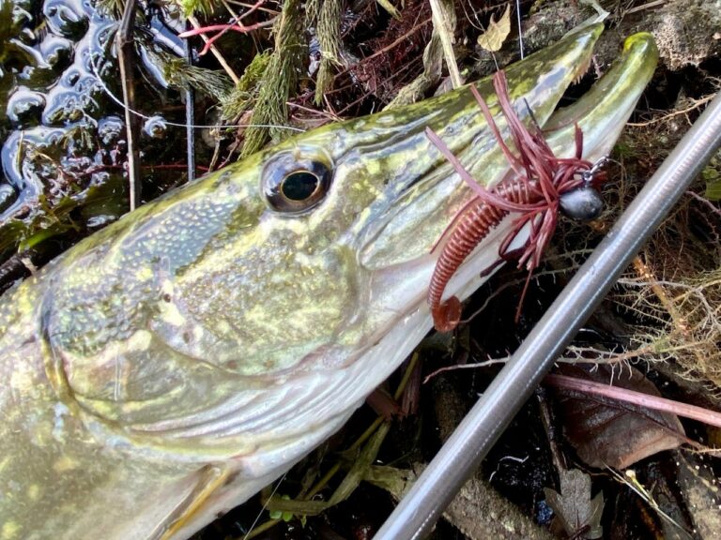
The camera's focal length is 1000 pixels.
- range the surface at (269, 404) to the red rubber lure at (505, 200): 0.085 m
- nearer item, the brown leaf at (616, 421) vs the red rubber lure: the red rubber lure
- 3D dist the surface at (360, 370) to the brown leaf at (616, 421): 0.101 m
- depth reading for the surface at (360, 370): 0.266 m
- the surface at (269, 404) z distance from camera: 0.268 m
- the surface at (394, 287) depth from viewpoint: 0.256 m
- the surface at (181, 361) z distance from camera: 0.268 m
